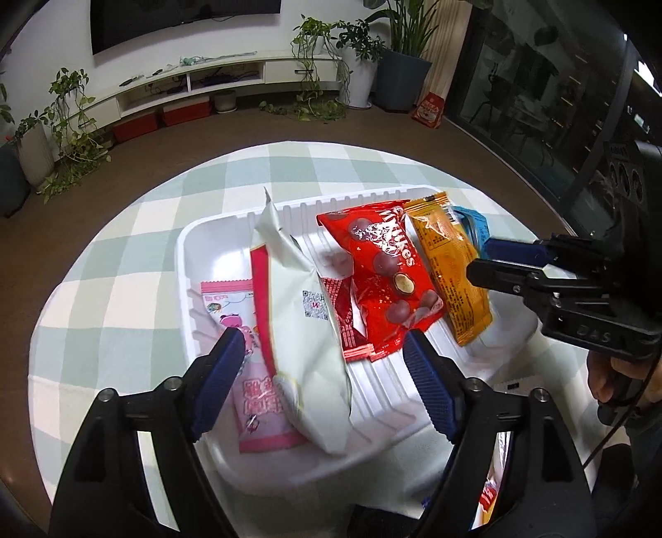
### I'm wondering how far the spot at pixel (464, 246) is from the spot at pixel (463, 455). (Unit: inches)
approx. 6.9 inches

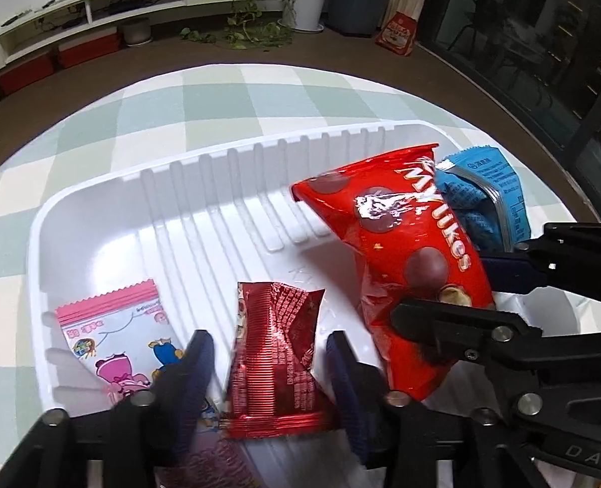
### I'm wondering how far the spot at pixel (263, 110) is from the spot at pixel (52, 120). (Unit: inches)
approx. 46.7 inches

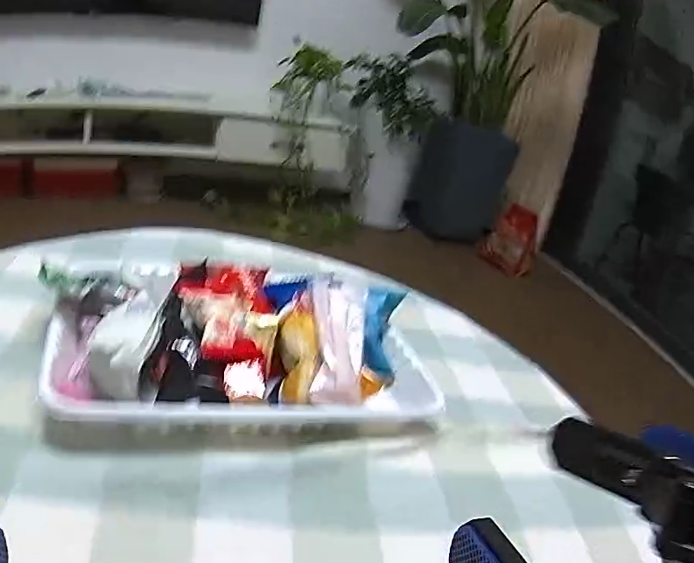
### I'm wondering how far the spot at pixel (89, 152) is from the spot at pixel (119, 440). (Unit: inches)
approx. 72.2 inches

